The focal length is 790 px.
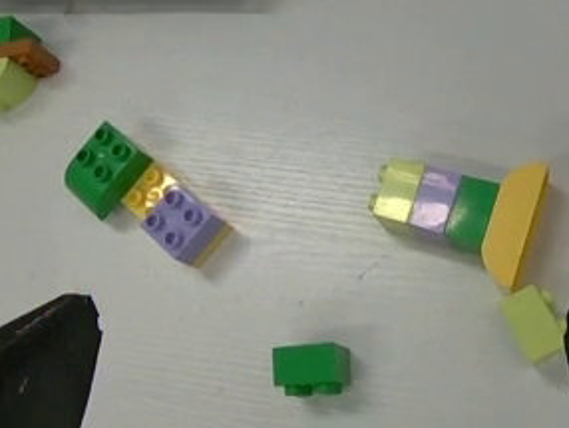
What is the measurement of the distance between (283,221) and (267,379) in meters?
0.086

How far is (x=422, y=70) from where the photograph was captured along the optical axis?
0.435 m

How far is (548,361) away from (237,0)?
0.281 meters

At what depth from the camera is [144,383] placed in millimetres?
441

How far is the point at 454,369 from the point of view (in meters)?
0.388

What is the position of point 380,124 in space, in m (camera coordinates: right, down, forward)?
(0.054, -0.050, 0.435)

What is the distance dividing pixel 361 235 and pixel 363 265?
1.6 centimetres

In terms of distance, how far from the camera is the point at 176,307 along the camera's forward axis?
446 millimetres

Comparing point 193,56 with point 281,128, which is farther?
point 193,56

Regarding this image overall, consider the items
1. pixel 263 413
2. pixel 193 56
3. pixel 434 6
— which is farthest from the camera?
pixel 193 56

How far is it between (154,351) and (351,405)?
0.384 feet

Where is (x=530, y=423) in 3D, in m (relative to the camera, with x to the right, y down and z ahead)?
(0.118, 0.100, 0.370)

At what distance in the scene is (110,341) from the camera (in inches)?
17.88

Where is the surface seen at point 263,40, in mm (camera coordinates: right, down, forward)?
(-12, -105, 474)

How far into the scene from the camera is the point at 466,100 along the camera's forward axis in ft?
1.385

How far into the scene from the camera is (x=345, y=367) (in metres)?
0.393

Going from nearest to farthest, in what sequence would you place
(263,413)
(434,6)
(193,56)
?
(263,413), (434,6), (193,56)

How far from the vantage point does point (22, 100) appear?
520 mm

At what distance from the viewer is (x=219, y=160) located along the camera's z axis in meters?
0.462

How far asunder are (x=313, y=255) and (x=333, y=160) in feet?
0.181

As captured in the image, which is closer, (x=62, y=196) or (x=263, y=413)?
(x=263, y=413)

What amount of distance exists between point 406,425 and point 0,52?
332mm
